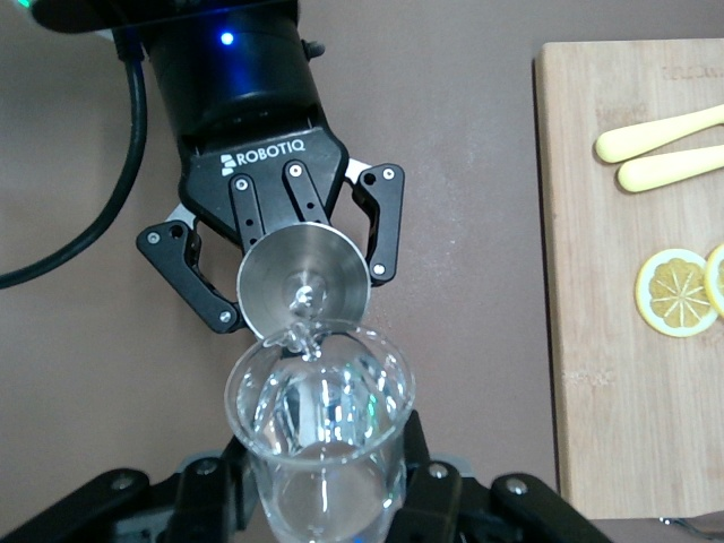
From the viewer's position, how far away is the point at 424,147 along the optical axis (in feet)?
1.059

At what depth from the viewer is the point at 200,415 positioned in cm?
30.6

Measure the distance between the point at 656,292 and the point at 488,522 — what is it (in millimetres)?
261

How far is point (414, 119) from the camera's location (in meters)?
0.324

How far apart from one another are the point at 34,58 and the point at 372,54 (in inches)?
9.89

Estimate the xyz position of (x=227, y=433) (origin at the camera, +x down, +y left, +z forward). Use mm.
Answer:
(112, 96, 305)

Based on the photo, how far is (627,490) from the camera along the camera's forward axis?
0.291 m

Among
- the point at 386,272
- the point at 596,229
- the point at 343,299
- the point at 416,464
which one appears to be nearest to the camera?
the point at 416,464

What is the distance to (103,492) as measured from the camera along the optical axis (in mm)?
104

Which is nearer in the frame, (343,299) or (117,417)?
(343,299)

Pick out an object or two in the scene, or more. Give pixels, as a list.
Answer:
- clear glass beaker (320, 420)

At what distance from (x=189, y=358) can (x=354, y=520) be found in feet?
0.721

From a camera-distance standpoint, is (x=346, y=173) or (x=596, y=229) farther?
(x=596, y=229)

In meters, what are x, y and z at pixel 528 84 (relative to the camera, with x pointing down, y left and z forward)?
(-0.143, -0.124, 0.327)

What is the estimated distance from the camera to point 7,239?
0.312 m

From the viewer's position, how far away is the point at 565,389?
0.295 m

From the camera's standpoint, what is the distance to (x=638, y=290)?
0.975 ft

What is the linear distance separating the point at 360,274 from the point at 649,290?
23.1 centimetres
